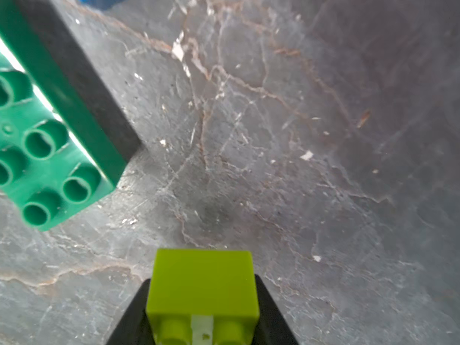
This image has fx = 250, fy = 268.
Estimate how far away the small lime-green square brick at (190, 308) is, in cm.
7.6
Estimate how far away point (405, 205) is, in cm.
11.6
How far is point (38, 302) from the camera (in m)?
0.123
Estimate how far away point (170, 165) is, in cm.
10.2
